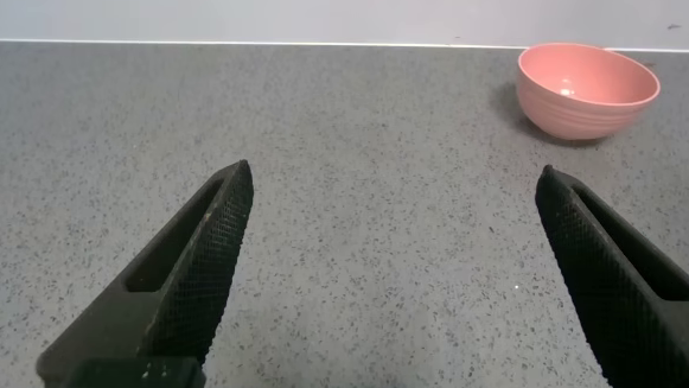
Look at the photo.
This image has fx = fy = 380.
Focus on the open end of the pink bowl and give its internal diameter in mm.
133 mm
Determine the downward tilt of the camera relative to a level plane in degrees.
45°
